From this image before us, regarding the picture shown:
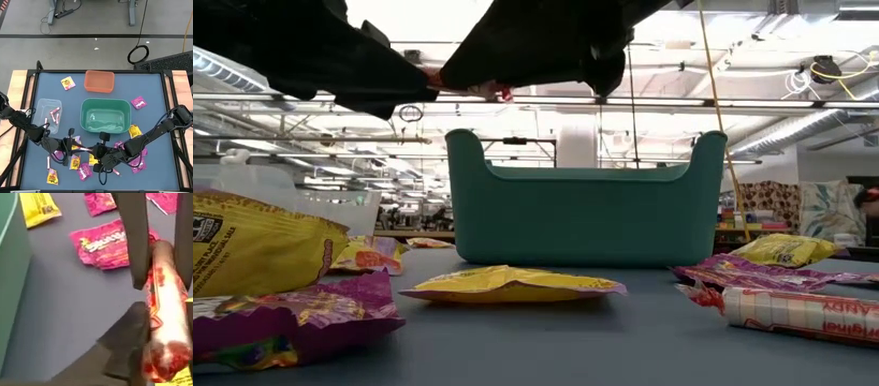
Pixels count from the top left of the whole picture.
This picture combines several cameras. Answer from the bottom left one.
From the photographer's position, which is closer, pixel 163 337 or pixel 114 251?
pixel 163 337

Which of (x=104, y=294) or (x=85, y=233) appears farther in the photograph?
(x=85, y=233)

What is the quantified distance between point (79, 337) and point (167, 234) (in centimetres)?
14.8

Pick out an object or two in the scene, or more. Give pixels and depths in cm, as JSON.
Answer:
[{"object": "pink-white candy stick", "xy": [165, 300], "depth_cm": 9.7}]

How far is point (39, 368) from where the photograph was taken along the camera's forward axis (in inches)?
9.33

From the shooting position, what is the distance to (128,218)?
114 mm

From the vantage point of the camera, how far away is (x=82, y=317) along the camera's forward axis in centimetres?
26.2

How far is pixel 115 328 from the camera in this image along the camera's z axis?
8.5cm

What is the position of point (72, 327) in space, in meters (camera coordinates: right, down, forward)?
(-0.018, 0.030, 0.257)

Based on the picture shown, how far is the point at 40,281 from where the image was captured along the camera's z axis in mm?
304

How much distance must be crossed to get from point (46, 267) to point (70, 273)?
2.8 centimetres

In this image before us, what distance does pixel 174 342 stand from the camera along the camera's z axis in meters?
0.083

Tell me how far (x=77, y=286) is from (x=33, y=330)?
5.6 cm

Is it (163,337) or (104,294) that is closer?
(163,337)

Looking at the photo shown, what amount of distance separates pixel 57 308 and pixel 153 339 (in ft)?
0.640

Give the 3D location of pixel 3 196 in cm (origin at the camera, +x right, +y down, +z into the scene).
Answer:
(-9.1, -9.2, 31.2)

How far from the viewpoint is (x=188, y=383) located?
0.645 ft

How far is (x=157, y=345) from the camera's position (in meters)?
0.084
